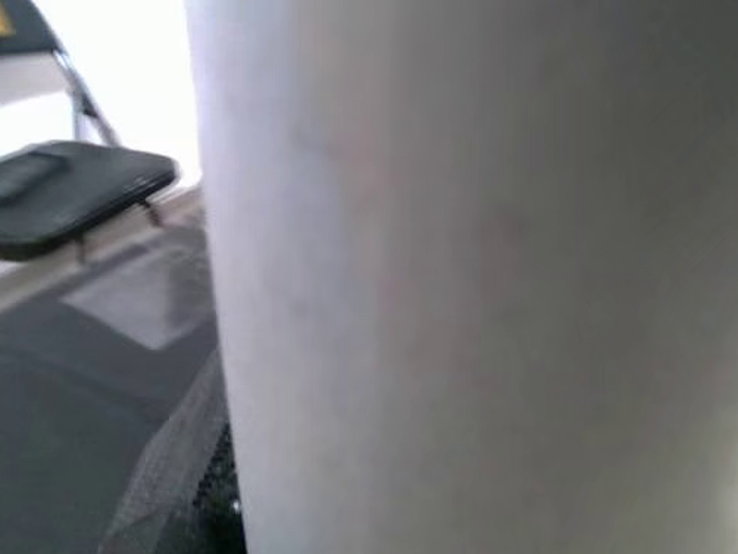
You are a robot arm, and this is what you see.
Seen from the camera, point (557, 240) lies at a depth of 4.4 cm.
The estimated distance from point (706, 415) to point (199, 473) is 5.0 cm.
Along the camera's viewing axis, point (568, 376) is 5.0 cm out.
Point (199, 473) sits 6.5 cm from the camera.
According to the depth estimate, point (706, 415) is 5.4 cm from the camera.
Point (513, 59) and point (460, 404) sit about 2.9 cm from each other.
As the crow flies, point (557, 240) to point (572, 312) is 0.7 cm.
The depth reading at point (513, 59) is 3.9 cm.
